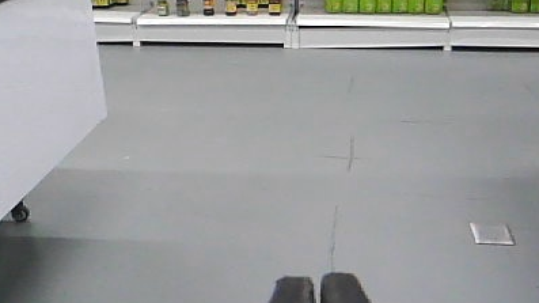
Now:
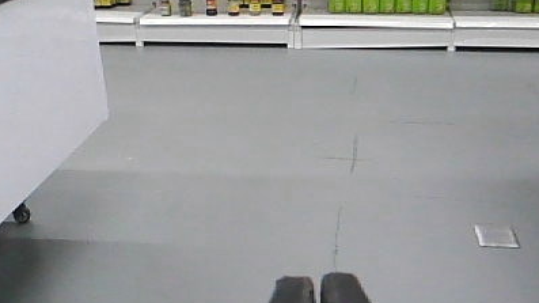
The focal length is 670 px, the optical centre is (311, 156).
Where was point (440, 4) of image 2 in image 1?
[436, 4]
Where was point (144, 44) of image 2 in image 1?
[142, 43]
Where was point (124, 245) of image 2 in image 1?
[122, 243]
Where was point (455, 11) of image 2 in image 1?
[451, 11]
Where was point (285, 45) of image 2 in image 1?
[282, 45]
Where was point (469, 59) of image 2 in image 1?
[465, 58]
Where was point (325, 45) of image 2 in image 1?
[322, 45]
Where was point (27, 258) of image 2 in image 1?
[26, 256]
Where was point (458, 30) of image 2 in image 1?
[454, 30]
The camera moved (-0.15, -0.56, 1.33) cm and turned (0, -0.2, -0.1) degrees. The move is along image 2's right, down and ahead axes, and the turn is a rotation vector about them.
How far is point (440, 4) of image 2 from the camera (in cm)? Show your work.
Match in image 1: (436, 4)
Lens distortion: small
Without the rotation = (436, 4) rotated by (0, 0.2, 0.1) degrees = (439, 4)
Shift in x = 439 - 440 = -1 px, too small to triangulate
Depth ≈ 390.3 cm
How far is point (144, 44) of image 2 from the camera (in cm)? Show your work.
Match in image 1: (142, 43)
Lens distortion: small
Without the rotation = (142, 43) rotated by (0, 0.2, 0.1) degrees = (145, 43)
Shift in x = 145 - 144 = 1 px, too small to triangulate
Depth ≈ 397.9 cm
